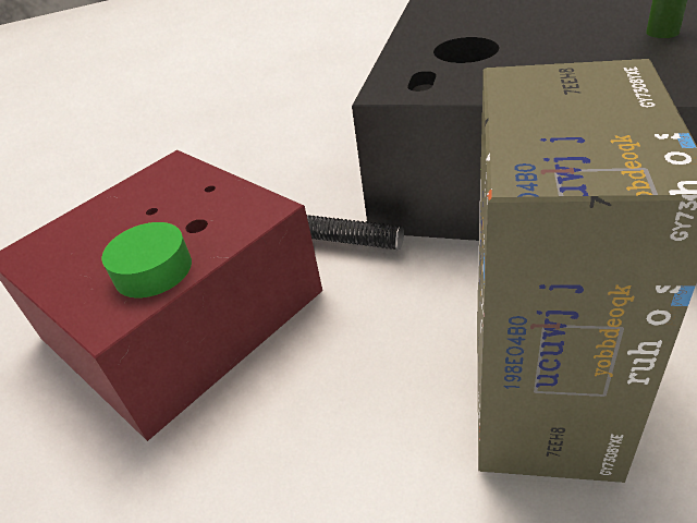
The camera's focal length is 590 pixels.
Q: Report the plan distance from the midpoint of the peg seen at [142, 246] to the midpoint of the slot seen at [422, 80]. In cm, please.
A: ~13.7 cm
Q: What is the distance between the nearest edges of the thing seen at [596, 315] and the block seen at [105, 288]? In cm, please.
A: ~7.0 cm
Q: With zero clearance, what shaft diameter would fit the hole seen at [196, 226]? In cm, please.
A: ~0.9 cm
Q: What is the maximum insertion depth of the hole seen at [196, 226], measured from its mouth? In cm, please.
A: ~0.5 cm
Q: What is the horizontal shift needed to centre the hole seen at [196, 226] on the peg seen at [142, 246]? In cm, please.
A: ~2.7 cm
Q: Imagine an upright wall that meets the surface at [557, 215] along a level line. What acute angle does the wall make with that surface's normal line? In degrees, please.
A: ~90 deg
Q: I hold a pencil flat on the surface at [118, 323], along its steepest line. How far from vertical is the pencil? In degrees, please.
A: ~90 deg
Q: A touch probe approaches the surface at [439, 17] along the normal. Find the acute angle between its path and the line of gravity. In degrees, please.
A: ~0 deg
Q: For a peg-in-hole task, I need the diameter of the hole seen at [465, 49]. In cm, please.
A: ~3.0 cm
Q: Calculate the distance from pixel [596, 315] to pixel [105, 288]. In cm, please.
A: ~16.3 cm
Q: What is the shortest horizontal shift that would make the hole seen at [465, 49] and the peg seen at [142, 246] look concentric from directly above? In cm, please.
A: ~17.3 cm
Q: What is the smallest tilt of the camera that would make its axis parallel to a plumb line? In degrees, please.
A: ~49 deg
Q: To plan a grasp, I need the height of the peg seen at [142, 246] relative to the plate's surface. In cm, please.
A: ~1.1 cm
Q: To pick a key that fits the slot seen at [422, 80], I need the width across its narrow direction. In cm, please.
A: ~1.1 cm
